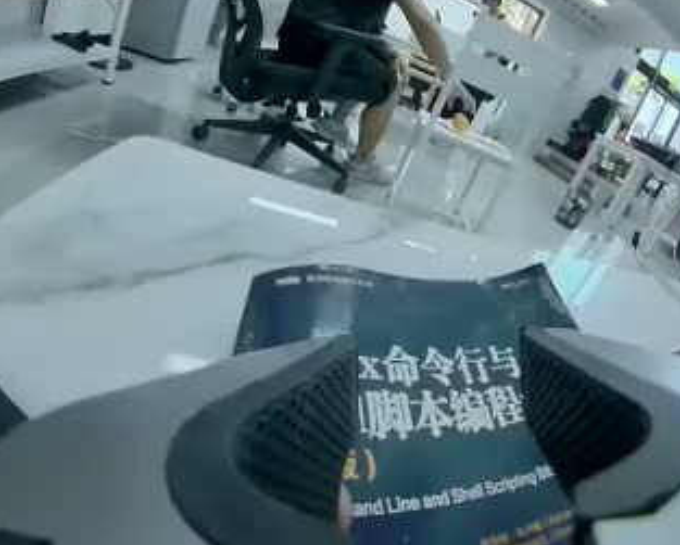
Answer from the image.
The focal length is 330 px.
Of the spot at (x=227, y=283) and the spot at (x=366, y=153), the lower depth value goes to the spot at (x=227, y=283).
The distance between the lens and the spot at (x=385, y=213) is 370 millimeters.
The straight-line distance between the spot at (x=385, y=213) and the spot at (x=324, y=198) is 71 millimeters.
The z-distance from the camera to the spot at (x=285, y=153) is 1509 millimeters.
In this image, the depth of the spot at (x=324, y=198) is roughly 358 millimeters.
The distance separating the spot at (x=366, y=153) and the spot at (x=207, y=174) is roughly 1224 millimeters.
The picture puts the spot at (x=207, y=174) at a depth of 325 millimeters.
